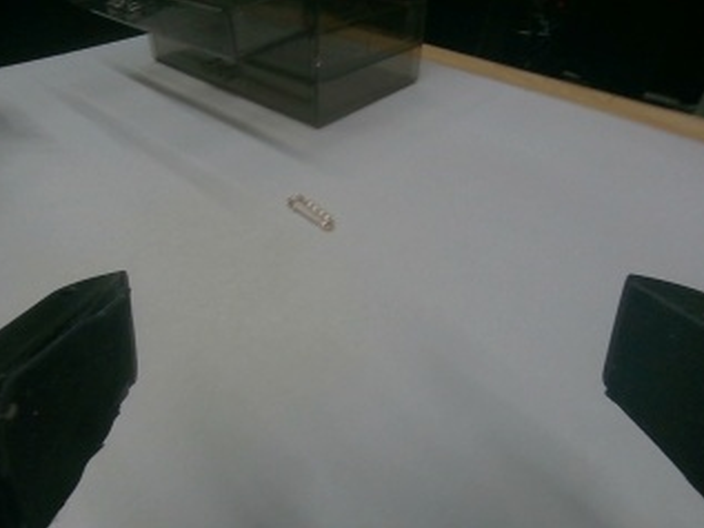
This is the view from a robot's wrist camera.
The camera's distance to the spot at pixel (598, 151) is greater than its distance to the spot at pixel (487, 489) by 186 mm.
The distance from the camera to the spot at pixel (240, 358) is 205 mm.
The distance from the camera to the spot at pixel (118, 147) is 342 mm.
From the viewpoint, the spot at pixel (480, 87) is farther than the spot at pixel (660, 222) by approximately 148 mm.
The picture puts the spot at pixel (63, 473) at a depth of 65 mm.
